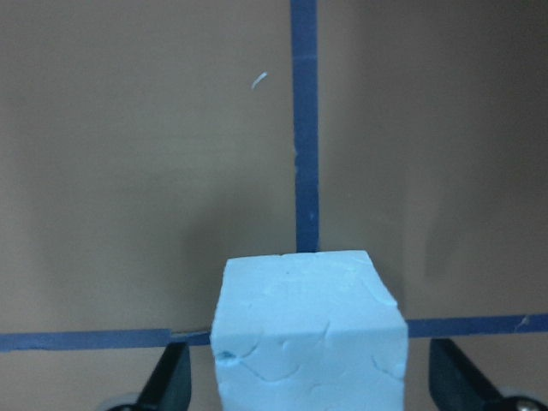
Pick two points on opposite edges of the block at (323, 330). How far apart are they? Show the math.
Physical size ≈ 5.8 cm
Edges: (211, 330), (407, 330)
Size in the image = 407 - 211 = 196 px
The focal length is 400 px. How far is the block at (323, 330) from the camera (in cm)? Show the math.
Depth = focal length · physical size / size in the image = 400 · 5.8 / 196 = 11.8 cm
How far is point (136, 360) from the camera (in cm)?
19.0
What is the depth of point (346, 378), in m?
0.122
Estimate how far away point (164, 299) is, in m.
0.181
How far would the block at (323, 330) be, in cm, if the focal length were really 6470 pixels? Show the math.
Depth = focal length · physical size / size in the image = 6470 · 5.8 / 196 = 191.5 cm
